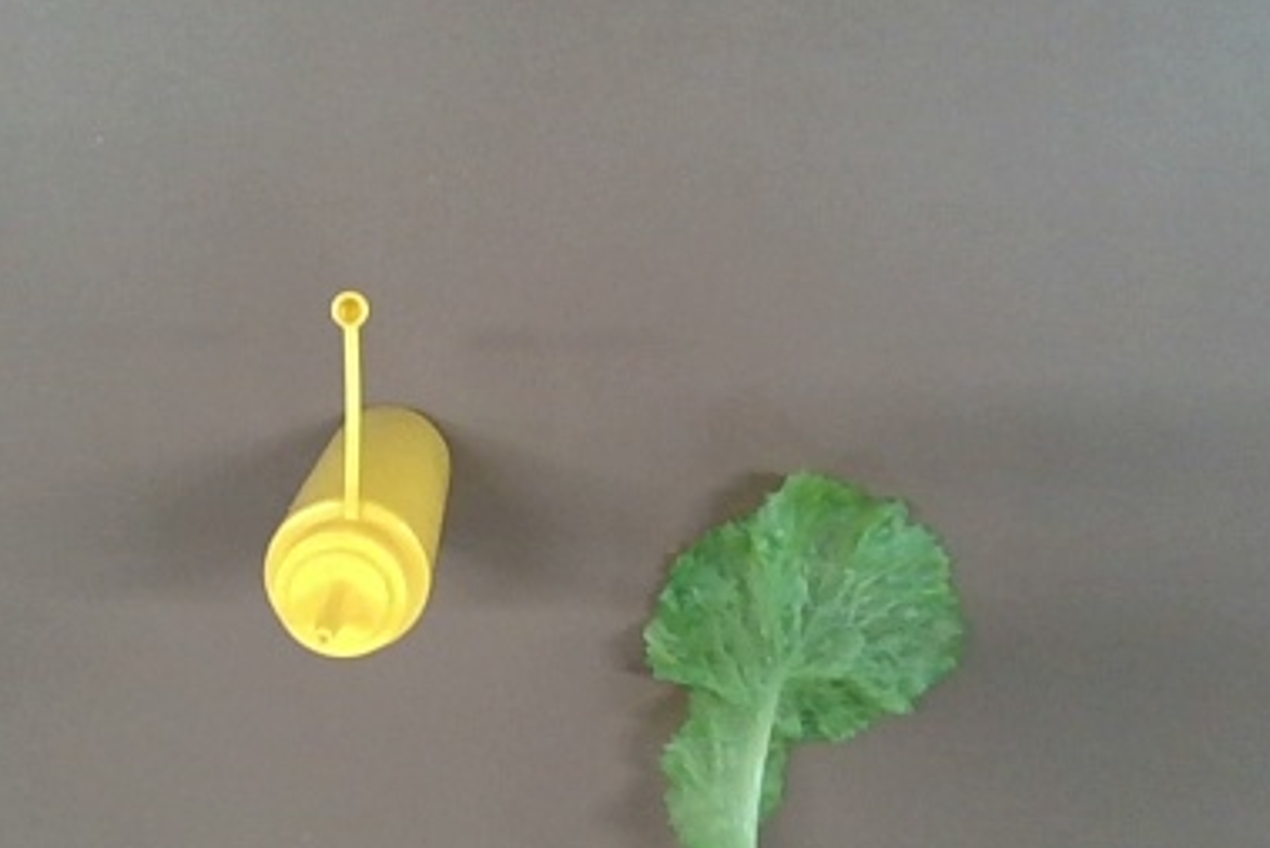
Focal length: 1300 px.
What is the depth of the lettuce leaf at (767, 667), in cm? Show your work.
True span ≈ 14.4 cm
Opposite edges: (667, 786), (904, 507)
Apparent span = √((904 - 667)² + (786 - 507)²) = 366 px
Distance = focal length · true span / apparent span = 1300 · 14.4 / 366 = 51.1 cm
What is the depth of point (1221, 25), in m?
0.460
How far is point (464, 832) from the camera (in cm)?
55.1
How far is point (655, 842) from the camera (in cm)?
55.1
